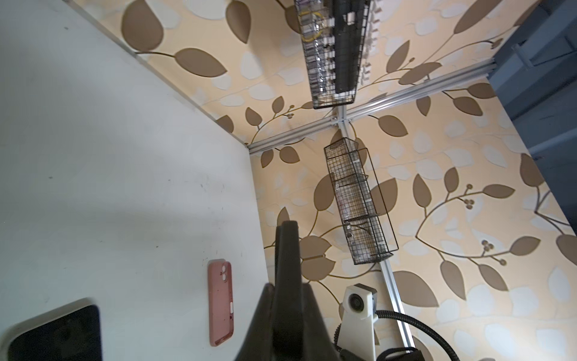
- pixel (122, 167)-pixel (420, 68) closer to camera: Pixel (122, 167)
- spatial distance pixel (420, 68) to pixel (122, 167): 86.5 centimeters
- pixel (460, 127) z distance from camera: 72.0 centimeters
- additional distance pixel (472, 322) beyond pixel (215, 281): 14.6 centimeters
